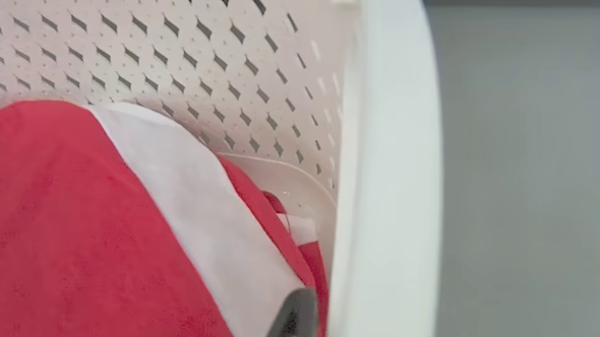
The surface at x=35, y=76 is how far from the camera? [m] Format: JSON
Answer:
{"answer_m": 0.194}
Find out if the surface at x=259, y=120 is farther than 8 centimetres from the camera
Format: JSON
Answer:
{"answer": true}
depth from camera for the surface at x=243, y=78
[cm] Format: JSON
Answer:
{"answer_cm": 17.3}
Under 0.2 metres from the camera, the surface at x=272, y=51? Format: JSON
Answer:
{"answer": true}
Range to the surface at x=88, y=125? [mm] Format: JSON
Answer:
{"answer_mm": 174}
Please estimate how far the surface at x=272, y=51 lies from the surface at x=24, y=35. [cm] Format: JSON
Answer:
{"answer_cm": 9.0}
